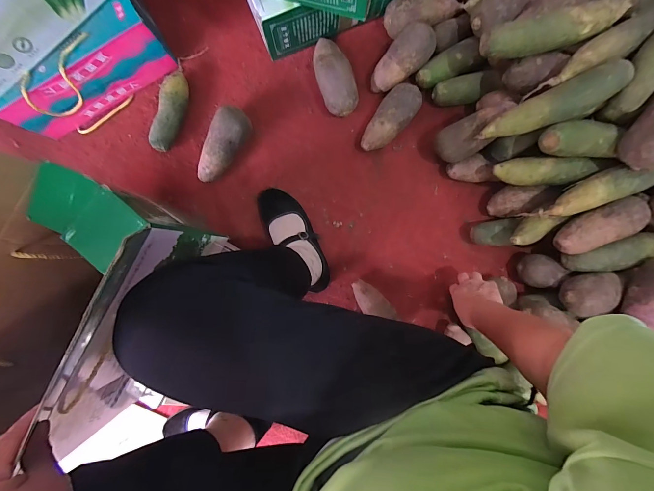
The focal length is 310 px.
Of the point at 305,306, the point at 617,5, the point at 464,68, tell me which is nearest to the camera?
the point at 305,306

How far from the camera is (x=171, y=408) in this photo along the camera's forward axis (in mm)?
690

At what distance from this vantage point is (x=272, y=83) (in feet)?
2.26

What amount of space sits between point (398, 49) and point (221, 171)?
44.6 centimetres

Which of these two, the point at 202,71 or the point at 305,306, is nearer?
the point at 305,306

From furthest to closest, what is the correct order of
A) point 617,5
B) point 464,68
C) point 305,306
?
point 464,68, point 617,5, point 305,306

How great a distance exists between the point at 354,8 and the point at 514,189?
454 millimetres

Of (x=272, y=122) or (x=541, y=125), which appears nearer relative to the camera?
(x=541, y=125)

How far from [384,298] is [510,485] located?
457 mm

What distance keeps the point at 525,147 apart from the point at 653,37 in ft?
0.71

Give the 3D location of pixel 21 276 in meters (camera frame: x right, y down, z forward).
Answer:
(-0.371, 0.037, 0.364)

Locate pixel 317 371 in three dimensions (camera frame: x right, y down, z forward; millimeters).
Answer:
(-11, 137, 333)

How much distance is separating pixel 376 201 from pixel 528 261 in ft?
1.10

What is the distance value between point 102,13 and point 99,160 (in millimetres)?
289

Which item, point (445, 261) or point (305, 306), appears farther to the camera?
point (445, 261)

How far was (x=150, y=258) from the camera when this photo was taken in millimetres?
354

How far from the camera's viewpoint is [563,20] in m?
0.49

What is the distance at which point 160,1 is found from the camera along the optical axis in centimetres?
67.9

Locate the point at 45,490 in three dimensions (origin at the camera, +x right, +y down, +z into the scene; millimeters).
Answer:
(-220, 191, 237)

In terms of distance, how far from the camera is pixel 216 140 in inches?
24.56

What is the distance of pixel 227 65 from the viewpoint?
0.69m

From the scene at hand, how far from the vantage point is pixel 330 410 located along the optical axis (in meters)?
0.33

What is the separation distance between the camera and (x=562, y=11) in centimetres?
49.0
